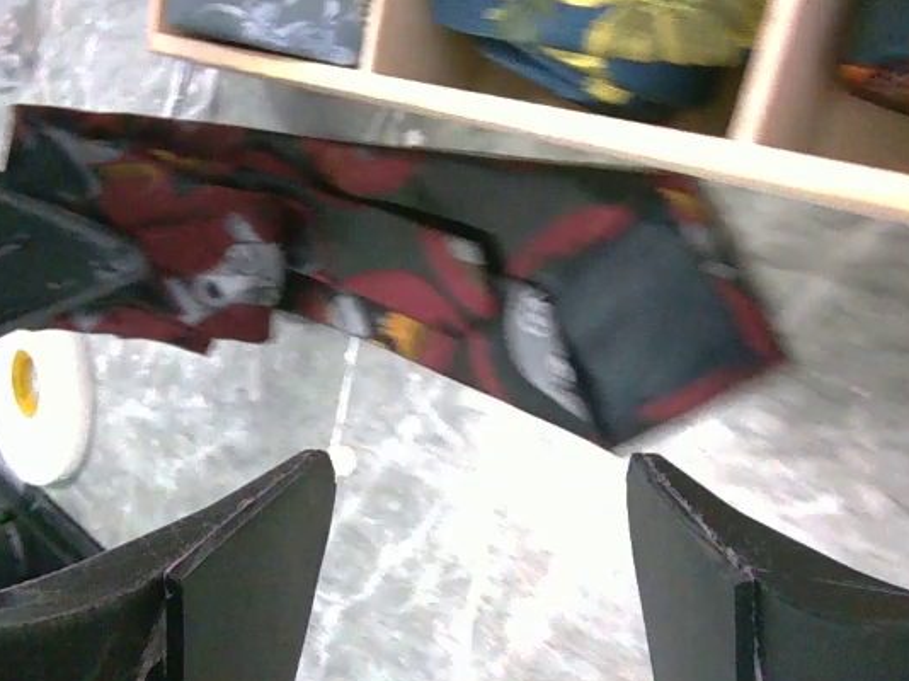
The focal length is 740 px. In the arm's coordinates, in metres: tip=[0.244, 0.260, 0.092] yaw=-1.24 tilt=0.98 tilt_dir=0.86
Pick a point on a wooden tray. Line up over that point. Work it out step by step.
Wooden tray: pixel (862, 140)
Spot straight below the gripper: (651, 424)
Offset right in the picture ~ 0.053 m
Offset up in the picture ~ 0.073 m
Picture right, in the arm's axes = (cos(yaw), sin(yaw)) = (cos(-1.24), sin(-1.24)) = (0.325, -0.946)
Picture up, in the arm's axes = (-sin(yaw), cos(yaw)) = (0.946, 0.325)
Move = offset right * picture right + offset up * picture up = 0.053 * (0.325, -0.946) + 0.073 * (0.946, 0.325) = (0.086, -0.026) m
New position = tip + move = (0.244, 0.260) + (0.086, -0.026) = (0.330, 0.234) m
Distance to move = sqrt(0.086**2 + (-0.026)**2) = 0.090 m
Lined up before the move (within 0.02 m)? 0.090 >= 0.02, so no
